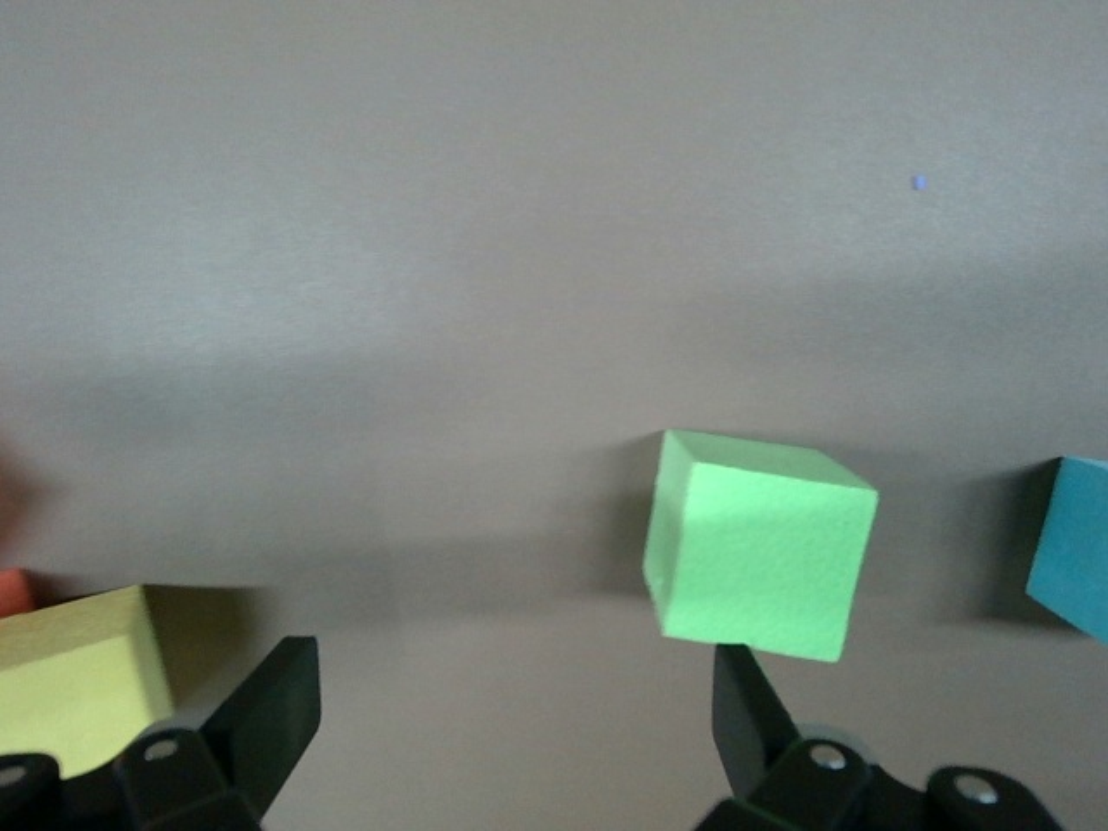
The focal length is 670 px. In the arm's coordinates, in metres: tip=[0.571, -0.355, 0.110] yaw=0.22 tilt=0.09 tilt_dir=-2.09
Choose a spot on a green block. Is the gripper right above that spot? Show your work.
Green block: at (759, 527)
Going straight down, the gripper lands at: (551, 529)
Gap right in the image ≈ 0.071 m
Gap up in the image ≈ 0.020 m
Image right, in the arm's axes = (cos(yaw), sin(yaw)) = (cos(0.22), sin(0.22)) = (0.976, 0.218)
Image up, in the arm's axes = (-sin(yaw), cos(yaw)) = (-0.218, 0.976)
Move = gap right × image right + gap up × image up = 0.071 × (0.976, 0.218) + 0.020 × (-0.218, 0.976) = (0.065, 0.035) m
Target = tip + move = (0.571, -0.355) + (0.065, 0.035) = (0.636, -0.320) m
Distance to move = √(0.065² + 0.035²) = 0.074 m
Lined up (within 0.02 m)? 0.074 ≥ 0.02, so no
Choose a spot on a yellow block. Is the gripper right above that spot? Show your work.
Yellow block: at (82, 674)
Going straight down, the gripper lands at: (551, 529)
Gap right in the image ≈ -0.166 m
Gap up in the image ≈ -0.038 m
Image right, in the arm's axes = (cos(yaw), sin(yaw)) = (cos(0.22), sin(0.22)) = (0.976, 0.218)
Image up, in the arm's axes = (-sin(yaw), cos(yaw)) = (-0.218, 0.976)
Move = gap right × image right + gap up × image up = -0.166 × (0.976, 0.218) + (-0.038) × (-0.218, 0.976) = (-0.154, -0.073) m
Target = tip + move = (0.571, -0.355) + (-0.154, -0.073) = (0.417, -0.428) m
Distance to move = √((-0.154)² + (-0.073)²) = 0.170 m
Lined up (within 0.02 m)? 0.170 ≥ 0.02, so no
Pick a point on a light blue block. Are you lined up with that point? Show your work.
Light blue block: at (1067, 580)
Going straight down, the gripper lands at: (551, 529)
Gap right in the image ≈ 0.197 m
Gap up in the image ≈ -0.014 m
Image right, in the arm's axes = (cos(yaw), sin(yaw)) = (cos(0.22), sin(0.22)) = (0.976, 0.218)
Image up, in the arm's axes = (-sin(yaw), cos(yaw)) = (-0.218, 0.976)
Move = gap right × image right + gap up × image up = 0.197 × (0.976, 0.218) + (-0.014) × (-0.218, 0.976) = (0.195, 0.029) m
Target = tip + move = (0.571, -0.355) + (0.195, 0.029) = (0.766, -0.326) m
Distance to move = √(0.195² + 0.029²) = 0.197 m
Lined up (within 0.02 m)? 0.197 ≥ 0.02, so no
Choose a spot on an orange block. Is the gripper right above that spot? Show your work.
Orange block: at (18, 601)
Going straight down, the gripper lands at: (551, 529)
Gap right in the image ≈ -0.237 m
Gap up in the image ≈ -0.033 m
Image right, in the arm's axes = (cos(yaw), sin(yaw)) = (cos(0.22), sin(0.22)) = (0.976, 0.218)
Image up, in the arm's axes = (-sin(yaw), cos(yaw)) = (-0.218, 0.976)
Move = gap right × image right + gap up × image up = -0.237 × (0.976, 0.218) + (-0.033) × (-0.218, 0.976) = (-0.224, -0.084) m
Target = tip + move = (0.571, -0.355) + (-0.224, -0.084) = (0.347, -0.439) m
Distance to move = √((-0.224)² + (-0.084)²) = 0.239 m
Lined up (within 0.02 m)? 0.239 ≥ 0.02, so no
